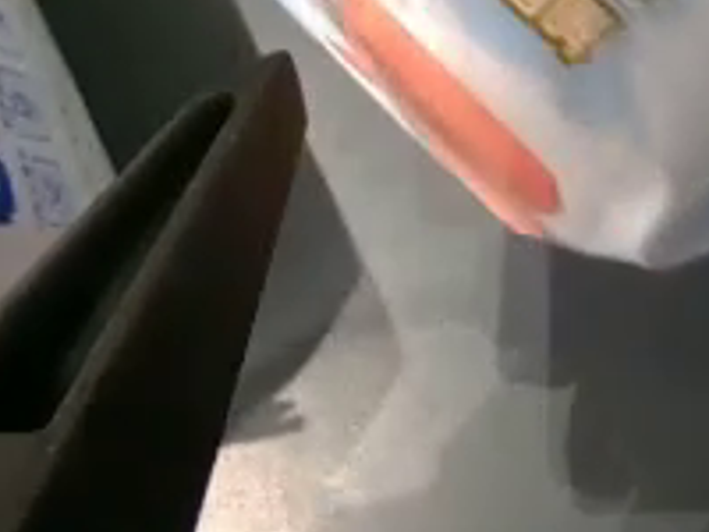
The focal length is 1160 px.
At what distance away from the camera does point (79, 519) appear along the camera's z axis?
0.088 metres

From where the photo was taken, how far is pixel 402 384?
0.216 m

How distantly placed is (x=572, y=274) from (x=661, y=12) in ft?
0.340

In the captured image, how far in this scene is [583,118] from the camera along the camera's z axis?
11.6 cm

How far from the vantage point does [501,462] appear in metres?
0.214

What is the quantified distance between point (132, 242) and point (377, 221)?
114 mm

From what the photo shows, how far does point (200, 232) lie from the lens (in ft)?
0.347

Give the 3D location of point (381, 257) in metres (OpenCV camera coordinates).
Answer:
(0.005, -0.002, 0.216)

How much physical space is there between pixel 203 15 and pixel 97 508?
0.143 metres

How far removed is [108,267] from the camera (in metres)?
0.102

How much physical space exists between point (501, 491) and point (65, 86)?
0.099 meters

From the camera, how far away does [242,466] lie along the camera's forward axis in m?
0.218

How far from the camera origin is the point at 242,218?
117 mm

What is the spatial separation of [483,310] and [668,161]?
0.331 ft

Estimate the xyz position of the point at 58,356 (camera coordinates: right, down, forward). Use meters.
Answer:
(-0.021, 0.006, 0.097)

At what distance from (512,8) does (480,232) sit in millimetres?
101

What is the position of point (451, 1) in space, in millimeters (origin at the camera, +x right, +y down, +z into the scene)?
(9, -26, 117)

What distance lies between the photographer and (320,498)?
217 millimetres
